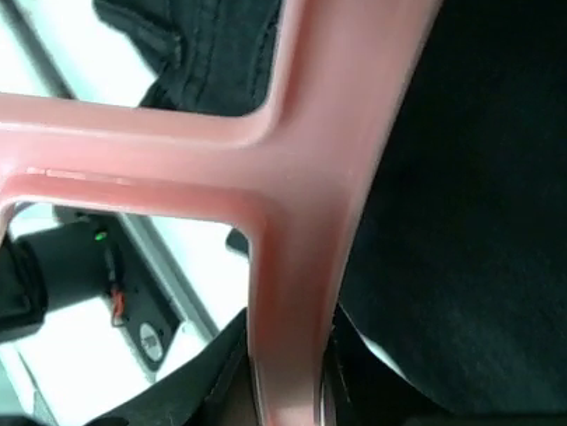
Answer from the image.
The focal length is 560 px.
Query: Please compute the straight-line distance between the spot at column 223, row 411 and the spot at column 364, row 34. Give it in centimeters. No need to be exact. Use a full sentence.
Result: The segment joining the spot at column 223, row 411 and the spot at column 364, row 34 has a length of 6 cm.
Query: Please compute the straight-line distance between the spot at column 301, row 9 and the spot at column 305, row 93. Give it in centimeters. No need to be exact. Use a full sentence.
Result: The segment joining the spot at column 301, row 9 and the spot at column 305, row 93 has a length of 1 cm.
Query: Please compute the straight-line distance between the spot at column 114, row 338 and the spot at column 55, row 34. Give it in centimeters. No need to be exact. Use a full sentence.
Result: The segment joining the spot at column 114, row 338 and the spot at column 55, row 34 has a length of 26 cm.
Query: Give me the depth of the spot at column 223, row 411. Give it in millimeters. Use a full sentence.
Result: In this image, the depth of the spot at column 223, row 411 is roughly 83 mm.
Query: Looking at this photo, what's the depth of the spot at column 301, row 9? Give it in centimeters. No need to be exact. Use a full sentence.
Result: The estimated depth of the spot at column 301, row 9 from the camera is 7 cm.
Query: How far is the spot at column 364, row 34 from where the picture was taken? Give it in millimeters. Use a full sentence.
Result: In camera coordinates, the spot at column 364, row 34 has a depth of 71 mm.
